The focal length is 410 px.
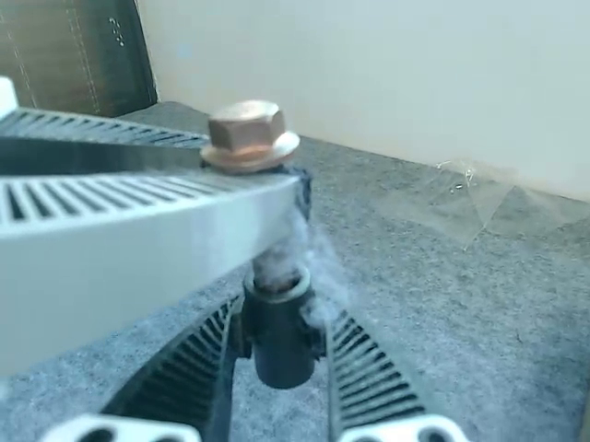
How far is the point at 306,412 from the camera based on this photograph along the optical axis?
0.234 metres

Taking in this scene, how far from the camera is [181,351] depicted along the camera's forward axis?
92 millimetres

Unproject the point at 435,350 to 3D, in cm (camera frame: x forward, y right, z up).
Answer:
(26.8, 8.3, -8.3)

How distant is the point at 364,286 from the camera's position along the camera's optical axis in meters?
0.325

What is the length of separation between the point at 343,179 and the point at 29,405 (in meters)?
0.361

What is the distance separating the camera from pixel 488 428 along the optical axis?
0.728 ft

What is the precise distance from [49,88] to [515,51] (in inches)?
25.57

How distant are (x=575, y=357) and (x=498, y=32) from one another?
0.296 meters

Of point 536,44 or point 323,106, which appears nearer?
point 536,44

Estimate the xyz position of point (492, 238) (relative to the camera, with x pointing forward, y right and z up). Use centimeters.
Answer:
(37.2, 16.6, -1.6)

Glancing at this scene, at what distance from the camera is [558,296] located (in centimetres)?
30.7

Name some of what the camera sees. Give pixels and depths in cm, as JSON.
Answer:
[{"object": "black sleeve", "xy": [277, 333], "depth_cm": 11.0}]

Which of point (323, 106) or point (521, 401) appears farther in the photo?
point (323, 106)

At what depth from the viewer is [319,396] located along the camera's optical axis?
242mm

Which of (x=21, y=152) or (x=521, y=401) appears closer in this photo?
(x=21, y=152)

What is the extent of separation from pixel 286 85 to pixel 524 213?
13.22 inches

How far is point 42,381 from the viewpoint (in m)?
0.259

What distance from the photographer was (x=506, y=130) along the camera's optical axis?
0.427 m
